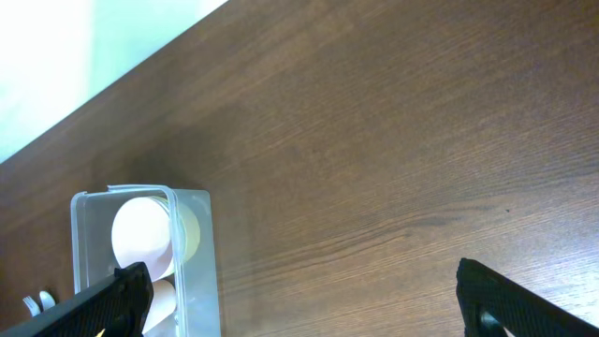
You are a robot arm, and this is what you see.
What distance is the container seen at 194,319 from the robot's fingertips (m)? 0.383
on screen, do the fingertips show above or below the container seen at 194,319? above
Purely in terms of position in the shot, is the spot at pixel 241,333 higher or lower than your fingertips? lower
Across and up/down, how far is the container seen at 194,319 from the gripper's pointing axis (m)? 0.140 to the left, 0.286 down
